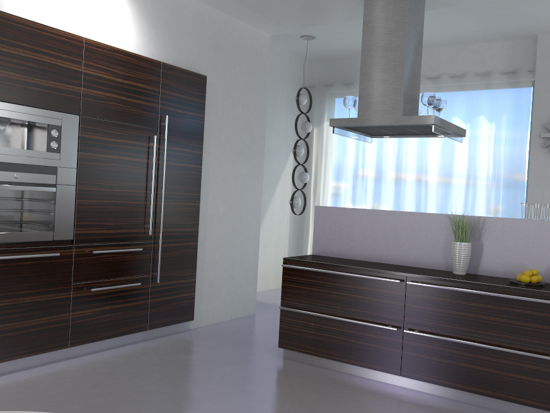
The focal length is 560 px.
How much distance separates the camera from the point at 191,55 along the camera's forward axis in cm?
538

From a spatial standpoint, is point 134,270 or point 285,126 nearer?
point 134,270

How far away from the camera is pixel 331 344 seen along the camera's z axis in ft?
14.5

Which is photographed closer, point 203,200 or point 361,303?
point 361,303

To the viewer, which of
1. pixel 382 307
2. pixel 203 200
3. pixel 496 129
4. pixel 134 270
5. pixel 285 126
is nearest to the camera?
pixel 382 307

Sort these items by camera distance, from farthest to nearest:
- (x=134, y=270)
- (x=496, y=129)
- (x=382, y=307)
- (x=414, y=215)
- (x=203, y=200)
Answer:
(x=496, y=129), (x=203, y=200), (x=134, y=270), (x=414, y=215), (x=382, y=307)

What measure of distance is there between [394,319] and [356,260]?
2.52ft

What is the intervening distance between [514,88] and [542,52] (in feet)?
1.67

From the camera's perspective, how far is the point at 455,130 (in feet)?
16.4

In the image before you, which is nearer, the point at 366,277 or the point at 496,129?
the point at 366,277

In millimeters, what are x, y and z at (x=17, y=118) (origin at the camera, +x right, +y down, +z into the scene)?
(-1786, -607, 3938)

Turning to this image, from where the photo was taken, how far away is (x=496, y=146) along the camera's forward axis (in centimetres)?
698

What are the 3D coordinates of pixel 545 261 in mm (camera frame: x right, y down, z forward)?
(1953, 395, 3966)

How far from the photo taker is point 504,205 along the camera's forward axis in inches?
273

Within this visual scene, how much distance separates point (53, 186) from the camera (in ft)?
13.8

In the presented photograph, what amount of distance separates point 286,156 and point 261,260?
161 cm

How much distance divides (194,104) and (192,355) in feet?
7.60

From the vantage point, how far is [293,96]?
842cm

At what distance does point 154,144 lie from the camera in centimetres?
492

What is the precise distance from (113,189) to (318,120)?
4.46m

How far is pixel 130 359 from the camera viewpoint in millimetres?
4506

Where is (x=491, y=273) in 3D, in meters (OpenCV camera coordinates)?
(1.64, 0.51, 4.18)

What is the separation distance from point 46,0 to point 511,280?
3895 mm
